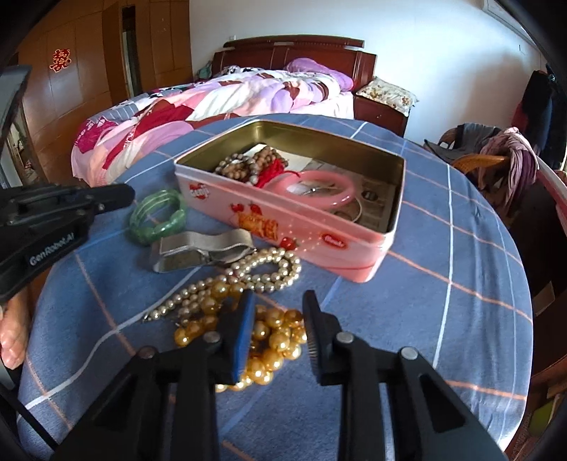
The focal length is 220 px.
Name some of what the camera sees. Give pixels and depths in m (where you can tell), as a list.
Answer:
- pearl necklace [262,268]
- gold beads [273,336]: 0.106 m

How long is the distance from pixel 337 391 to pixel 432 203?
23.8 cm

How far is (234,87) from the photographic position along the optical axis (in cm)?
75.8

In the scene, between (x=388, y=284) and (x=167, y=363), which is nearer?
(x=167, y=363)

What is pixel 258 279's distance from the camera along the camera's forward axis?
0.15 meters

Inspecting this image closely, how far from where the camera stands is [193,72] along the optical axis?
2504 millimetres

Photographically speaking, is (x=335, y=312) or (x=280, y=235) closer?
(x=335, y=312)

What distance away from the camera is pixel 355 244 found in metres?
0.13

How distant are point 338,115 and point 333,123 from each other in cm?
134.7

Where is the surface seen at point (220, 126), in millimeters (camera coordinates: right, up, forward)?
(-104, 217, 356)

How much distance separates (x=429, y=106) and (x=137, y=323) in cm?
256.6

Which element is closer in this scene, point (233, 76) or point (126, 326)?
point (126, 326)

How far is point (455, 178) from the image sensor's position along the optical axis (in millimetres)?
257

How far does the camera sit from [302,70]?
1.51 meters

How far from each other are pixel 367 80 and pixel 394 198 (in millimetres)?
2090

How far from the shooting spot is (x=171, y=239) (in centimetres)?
14.6

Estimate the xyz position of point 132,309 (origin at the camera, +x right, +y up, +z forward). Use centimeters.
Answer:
(-10.1, -4.7, 12.2)

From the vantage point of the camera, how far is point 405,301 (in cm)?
13.6
